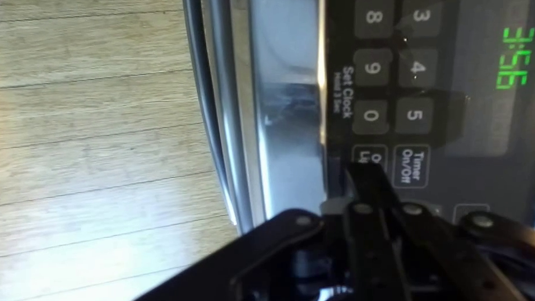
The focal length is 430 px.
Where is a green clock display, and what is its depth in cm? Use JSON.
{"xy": [516, 40], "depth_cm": 15.9}
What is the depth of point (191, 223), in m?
1.17
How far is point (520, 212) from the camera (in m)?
0.18
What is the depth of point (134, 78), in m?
1.00
